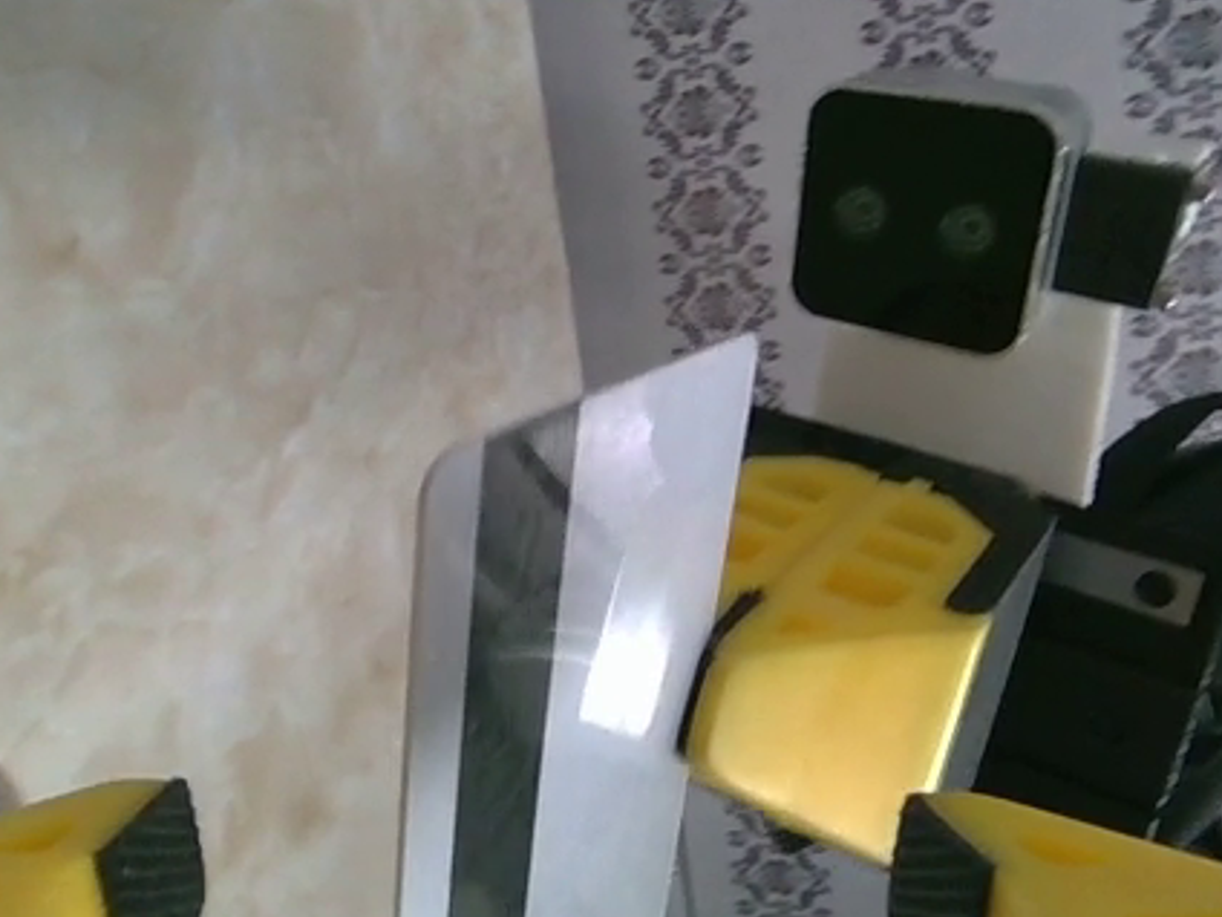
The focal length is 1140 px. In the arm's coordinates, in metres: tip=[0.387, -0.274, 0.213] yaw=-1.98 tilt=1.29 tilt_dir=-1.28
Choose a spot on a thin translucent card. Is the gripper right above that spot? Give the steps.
Thin translucent card: at (563, 707)
Spot straight below the gripper: (452, 835)
Gap right in the image ~ 0.012 m
Gap up in the image ~ 0.011 m
Image right, in the arm's axes = (cos(yaw), sin(yaw)) = (cos(-1.98), sin(-1.98)) = (-0.398, -0.917)
Image up, in the arm's axes = (-sin(yaw), cos(yaw)) = (0.917, -0.398)
Move = gap right * image right + gap up * image up = 0.012 * (-0.398, -0.917) + 0.011 * (0.917, -0.398) = (0.005, -0.015) m
Target = tip + move = (0.387, -0.274) + (0.005, -0.015) = (0.392, -0.289) m
Distance to move = sqrt(0.005**2 + (-0.015)**2) = 0.016 m
Lined up (within 0.02 m)? 0.016 < 0.02, so yes
